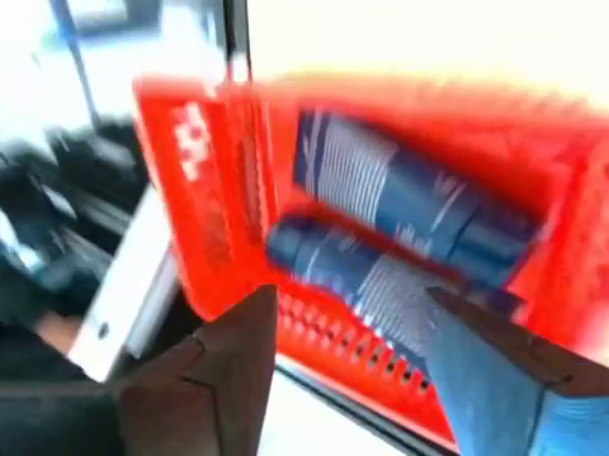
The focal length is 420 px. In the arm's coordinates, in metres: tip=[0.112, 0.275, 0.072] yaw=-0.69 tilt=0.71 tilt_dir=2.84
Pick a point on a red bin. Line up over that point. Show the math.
Red bin: at (217, 241)
Spot straight below the gripper: (408, 242)
Error right in the picture ≈ -0.075 m
Error up in the picture ≈ -0.024 m
Picture right, in the arm's axes = (cos(yaw), sin(yaw)) = (cos(-0.69), sin(-0.69)) = (0.771, -0.637)
Picture up, in the arm's axes = (-sin(yaw), cos(yaw)) = (0.637, 0.771)
Move = error right × picture right + error up × picture up = -0.075 × (0.771, -0.637) + (-0.024) × (0.637, 0.771) = (-0.073, 0.029) m
Goal = tip + move = (0.112, 0.275) + (-0.073, 0.029) = (0.039, 0.304) m
Distance to move = √((-0.073)² + 0.029²) = 0.079 m
Lined up before moving (within 0.02 m)? 0.079 ≥ 0.02, so no
